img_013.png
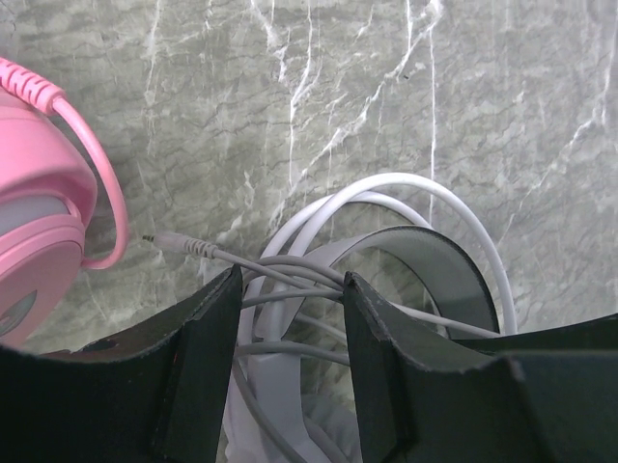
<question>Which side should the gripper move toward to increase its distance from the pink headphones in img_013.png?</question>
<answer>right</answer>
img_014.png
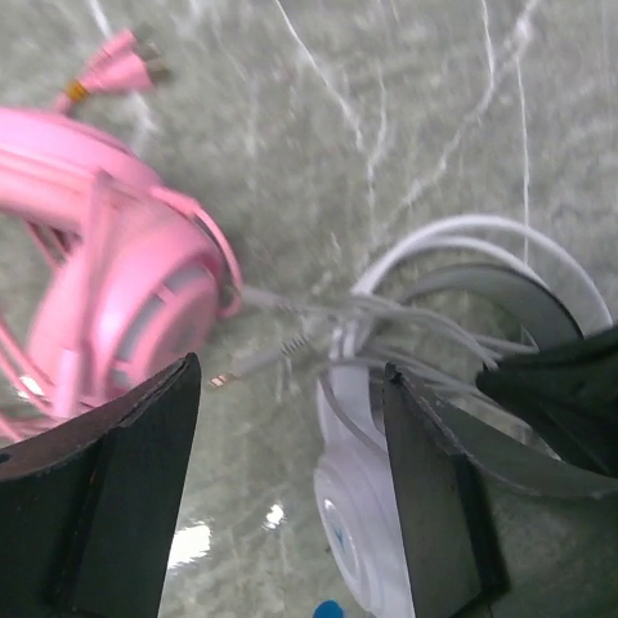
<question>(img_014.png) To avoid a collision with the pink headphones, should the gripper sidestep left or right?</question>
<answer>right</answer>
